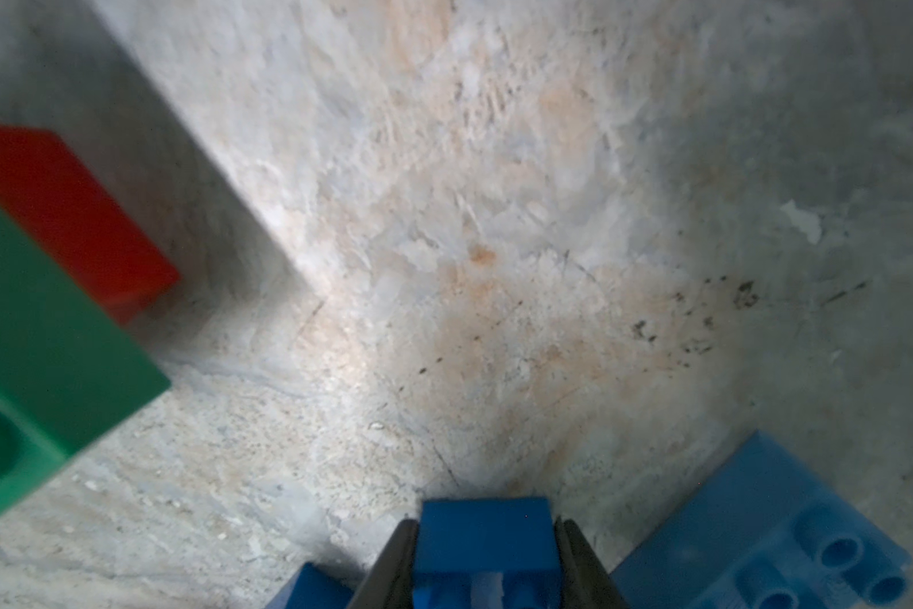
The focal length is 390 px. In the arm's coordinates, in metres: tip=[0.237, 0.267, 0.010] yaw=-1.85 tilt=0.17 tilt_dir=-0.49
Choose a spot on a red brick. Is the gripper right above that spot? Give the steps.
Red brick: at (65, 219)
Spot straight below the gripper: (477, 542)
Gap right in the image ≈ -0.071 m
Gap up in the image ≈ 0.072 m
Image right, in the arm's axes = (cos(yaw), sin(yaw)) = (cos(-1.85), sin(-1.85)) = (-0.276, -0.961)
Image up, in the arm's axes = (-sin(yaw), cos(yaw)) = (0.961, -0.276)
Move = gap right × image right + gap up × image up = -0.071 × (-0.276, -0.961) + 0.072 × (0.961, -0.276) = (0.089, 0.048) m
New position = tip + move = (0.237, 0.267) + (0.089, 0.048) = (0.326, 0.315) m
Distance to move = √(0.089² + 0.048²) = 0.101 m
Lined up (within 0.02 m)? 0.101 ≥ 0.02, so no
